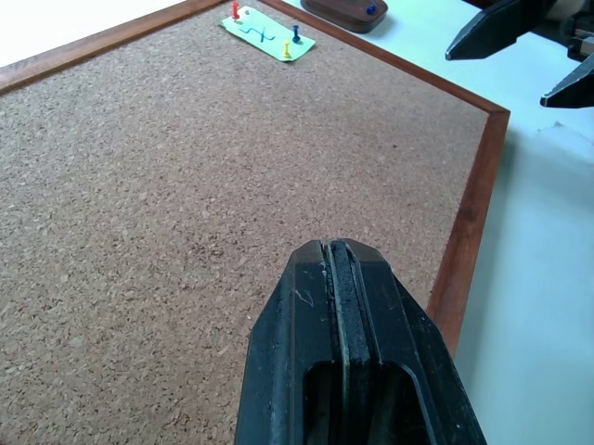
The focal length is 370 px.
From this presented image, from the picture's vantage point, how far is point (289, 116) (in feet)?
0.795

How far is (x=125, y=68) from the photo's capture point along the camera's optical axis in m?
0.249

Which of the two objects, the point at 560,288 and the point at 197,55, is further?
the point at 197,55

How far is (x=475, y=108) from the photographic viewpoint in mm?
297

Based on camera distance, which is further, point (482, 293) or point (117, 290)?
point (482, 293)

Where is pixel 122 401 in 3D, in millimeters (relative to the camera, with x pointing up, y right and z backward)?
(-63, -62, -129)

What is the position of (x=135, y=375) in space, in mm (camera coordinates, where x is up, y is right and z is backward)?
(-56, -60, -135)

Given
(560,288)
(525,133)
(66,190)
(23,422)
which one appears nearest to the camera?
(23,422)

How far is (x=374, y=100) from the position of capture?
26.8 cm

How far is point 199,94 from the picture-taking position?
0.799 ft

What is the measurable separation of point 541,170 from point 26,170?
0.335 meters

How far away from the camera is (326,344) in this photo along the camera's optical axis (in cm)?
6.0

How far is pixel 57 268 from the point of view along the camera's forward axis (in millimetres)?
152

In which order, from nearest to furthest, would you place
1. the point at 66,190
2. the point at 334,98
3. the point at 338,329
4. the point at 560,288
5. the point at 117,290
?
the point at 338,329
the point at 117,290
the point at 66,190
the point at 560,288
the point at 334,98

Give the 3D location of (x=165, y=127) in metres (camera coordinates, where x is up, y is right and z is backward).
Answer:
(0.059, -0.079, -0.221)

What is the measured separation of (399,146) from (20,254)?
0.703ft

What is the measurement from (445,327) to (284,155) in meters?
0.130

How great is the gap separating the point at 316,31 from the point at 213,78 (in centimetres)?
11.4

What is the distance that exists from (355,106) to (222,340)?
186mm

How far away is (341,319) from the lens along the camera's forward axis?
6.5 cm

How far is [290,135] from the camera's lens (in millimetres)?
233

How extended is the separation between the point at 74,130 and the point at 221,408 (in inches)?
6.68

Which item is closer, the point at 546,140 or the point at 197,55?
the point at 197,55
